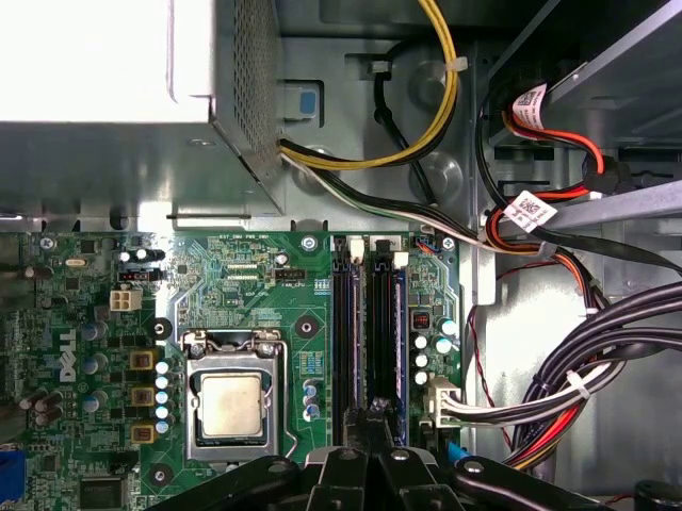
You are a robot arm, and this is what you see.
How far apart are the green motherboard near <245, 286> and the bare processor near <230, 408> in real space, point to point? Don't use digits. Six centimetres.
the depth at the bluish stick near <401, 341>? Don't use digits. Twenty centimetres.
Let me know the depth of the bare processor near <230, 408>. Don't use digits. Twenty-one centimetres.
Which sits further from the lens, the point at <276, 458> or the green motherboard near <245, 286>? The green motherboard near <245, 286>.
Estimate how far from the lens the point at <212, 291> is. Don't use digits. Twenty-two centimetres.
